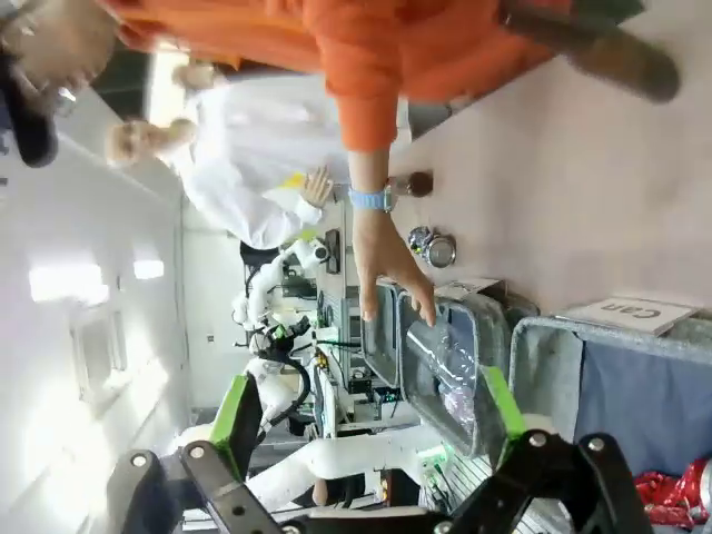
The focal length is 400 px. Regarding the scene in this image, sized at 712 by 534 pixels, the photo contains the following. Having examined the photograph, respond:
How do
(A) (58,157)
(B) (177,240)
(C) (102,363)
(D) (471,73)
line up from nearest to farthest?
1. (D) (471,73)
2. (A) (58,157)
3. (C) (102,363)
4. (B) (177,240)

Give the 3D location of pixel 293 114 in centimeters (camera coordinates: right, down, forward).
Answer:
(-18.4, -46.4, 109.7)

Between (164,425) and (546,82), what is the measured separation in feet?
14.823

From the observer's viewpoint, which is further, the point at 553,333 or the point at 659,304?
the point at 553,333

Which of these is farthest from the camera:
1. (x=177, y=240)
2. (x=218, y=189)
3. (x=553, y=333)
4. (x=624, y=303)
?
(x=177, y=240)

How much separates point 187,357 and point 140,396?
178.2cm

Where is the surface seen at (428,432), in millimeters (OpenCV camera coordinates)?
(204, 445, 1066)

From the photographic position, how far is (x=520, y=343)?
0.417 m

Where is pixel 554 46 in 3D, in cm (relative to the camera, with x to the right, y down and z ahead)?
(15.4, -17.7, 25.2)

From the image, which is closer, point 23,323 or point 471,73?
point 471,73

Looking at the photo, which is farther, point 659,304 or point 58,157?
point 58,157

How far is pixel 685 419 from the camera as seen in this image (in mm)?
254

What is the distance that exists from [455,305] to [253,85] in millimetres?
936

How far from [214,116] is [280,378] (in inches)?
32.07

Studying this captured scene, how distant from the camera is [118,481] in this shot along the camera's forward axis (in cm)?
7.7

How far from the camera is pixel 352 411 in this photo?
8.193 ft

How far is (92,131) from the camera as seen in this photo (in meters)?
2.553

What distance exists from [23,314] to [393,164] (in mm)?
2081

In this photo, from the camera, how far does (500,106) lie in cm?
55.2

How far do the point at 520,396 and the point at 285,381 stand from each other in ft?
2.881

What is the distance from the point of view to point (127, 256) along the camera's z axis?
336.3 cm

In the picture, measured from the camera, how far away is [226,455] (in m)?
0.099

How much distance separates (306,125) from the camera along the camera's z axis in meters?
1.104
